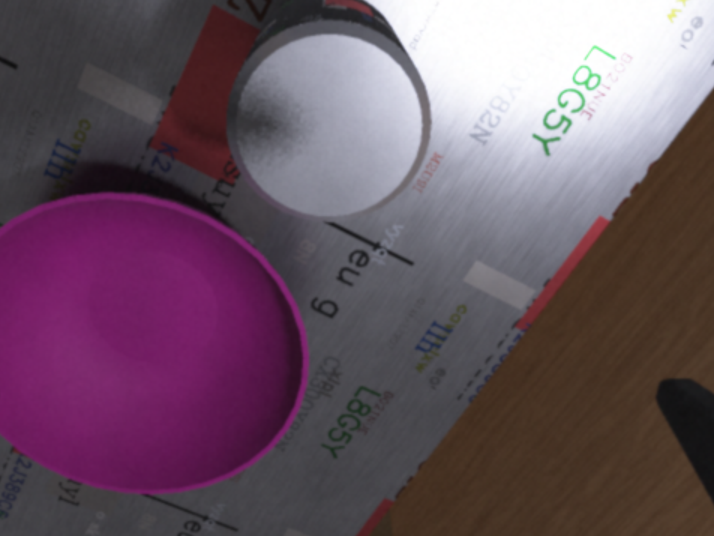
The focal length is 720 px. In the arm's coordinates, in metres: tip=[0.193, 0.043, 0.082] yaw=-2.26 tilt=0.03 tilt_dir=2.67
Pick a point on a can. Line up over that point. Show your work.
Can: pixel (329, 110)
Spot straight below the gripper: (324, 134)
Offset right in the image ≈ 0.002 m
Offset up in the image ≈ 0.009 m
Image right, in the arm's axes = (cos(yaw), sin(yaw)) = (cos(-2.26), sin(-2.26)) = (-0.636, -0.772)
Image up, in the arm's axes = (-sin(yaw), cos(yaw)) = (0.772, -0.636)
Move = offset right × image right + offset up × image up = 0.002 × (-0.636, -0.772) + 0.009 × (0.772, -0.636) = (0.006, -0.007) m
New position = tip + move = (0.193, 0.043) + (0.006, -0.007) = (0.199, 0.036) m
Length of the move = √(0.006² + (-0.007)²) = 0.009 m
Lined up to begin with (within 0.02 m)? 0.009 < 0.02, so yes
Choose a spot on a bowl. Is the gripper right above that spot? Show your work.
Bowl: pixel (131, 343)
Spot straight below the gripper: (324, 134)
Offset right in the image ≈ -0.112 m
Offset up in the image ≈ -0.155 m
Image right, in the arm's axes = (cos(yaw), sin(yaw)) = (cos(-2.26), sin(-2.26)) = (-0.636, -0.772)
Image up, in the arm's axes = (-sin(yaw), cos(yaw)) = (0.772, -0.636)
Move = offset right × image right + offset up × image up = -0.112 × (-0.636, -0.772) + (-0.155) × (0.772, -0.636) = (-0.048, 0.185) m
New position = tip + move = (0.193, 0.043) + (-0.048, 0.185) = (0.145, 0.228) m
Length of the move = √((-0.048)² + 0.185²) = 0.191 m
Lined up (within 0.02 m)? 0.191 ≥ 0.02, so no
